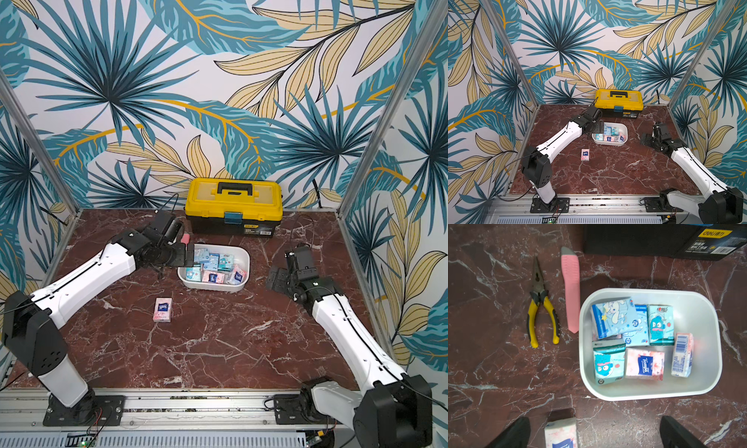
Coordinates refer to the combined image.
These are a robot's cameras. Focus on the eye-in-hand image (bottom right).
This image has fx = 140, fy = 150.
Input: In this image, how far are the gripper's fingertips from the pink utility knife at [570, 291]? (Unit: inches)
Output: The pink utility knife at [570, 291] is located 9.0 in from the end effector's fingertips.
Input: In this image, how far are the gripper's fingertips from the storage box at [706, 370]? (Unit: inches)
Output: The storage box at [706, 370] is located 10.2 in from the end effector's fingertips.
